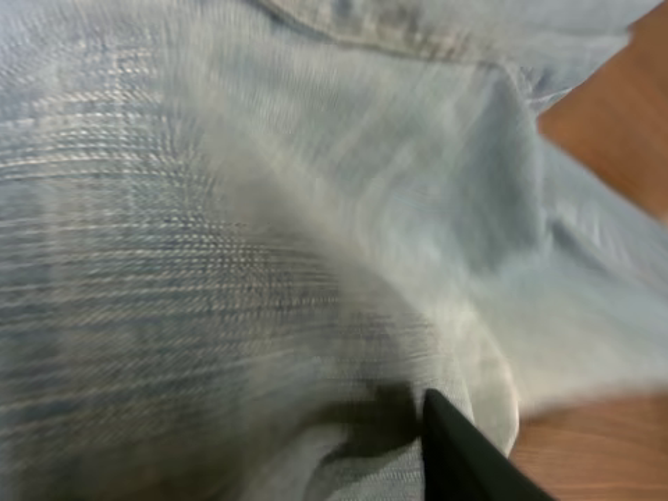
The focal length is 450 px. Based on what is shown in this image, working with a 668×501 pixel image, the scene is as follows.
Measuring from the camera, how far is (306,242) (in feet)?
0.566

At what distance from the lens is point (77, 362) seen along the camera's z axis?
137 millimetres

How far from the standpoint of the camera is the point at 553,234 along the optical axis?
25.1 centimetres

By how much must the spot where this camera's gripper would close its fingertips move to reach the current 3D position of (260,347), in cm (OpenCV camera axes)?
(-2.7, 0.2, 7.2)

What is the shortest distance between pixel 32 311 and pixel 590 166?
11.36 inches

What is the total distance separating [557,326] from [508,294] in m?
0.050

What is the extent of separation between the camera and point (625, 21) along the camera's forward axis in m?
0.271

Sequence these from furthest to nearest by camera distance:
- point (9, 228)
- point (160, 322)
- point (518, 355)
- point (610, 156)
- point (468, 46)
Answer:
point (610, 156) > point (518, 355) > point (468, 46) > point (160, 322) > point (9, 228)

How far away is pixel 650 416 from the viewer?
34.9cm

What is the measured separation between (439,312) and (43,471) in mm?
163

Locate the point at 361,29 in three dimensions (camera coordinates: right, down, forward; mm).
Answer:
(11, -86, 175)

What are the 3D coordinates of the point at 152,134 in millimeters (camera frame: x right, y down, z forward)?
(-56, -36, 140)

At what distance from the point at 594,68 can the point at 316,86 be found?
18.8 cm

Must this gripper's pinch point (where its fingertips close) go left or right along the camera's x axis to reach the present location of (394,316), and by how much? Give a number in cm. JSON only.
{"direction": "right", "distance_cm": 2.7}

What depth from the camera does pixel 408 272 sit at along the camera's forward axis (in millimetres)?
202

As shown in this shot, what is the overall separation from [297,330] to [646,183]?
27.7 cm

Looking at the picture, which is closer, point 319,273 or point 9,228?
point 9,228

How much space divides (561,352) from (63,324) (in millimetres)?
260

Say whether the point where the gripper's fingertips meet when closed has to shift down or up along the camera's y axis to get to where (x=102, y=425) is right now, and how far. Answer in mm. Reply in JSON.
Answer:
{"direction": "down", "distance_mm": 21}

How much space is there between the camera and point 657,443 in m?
0.360

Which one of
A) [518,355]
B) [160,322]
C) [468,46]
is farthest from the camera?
[518,355]

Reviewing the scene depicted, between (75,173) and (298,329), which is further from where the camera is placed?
(298,329)

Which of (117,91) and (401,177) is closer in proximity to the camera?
(117,91)

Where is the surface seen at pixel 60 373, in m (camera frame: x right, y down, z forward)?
(-0.082, 0.037, 0.135)

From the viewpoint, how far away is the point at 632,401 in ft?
1.083

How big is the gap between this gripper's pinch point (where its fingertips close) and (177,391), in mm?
80

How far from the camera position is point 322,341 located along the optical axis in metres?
0.180
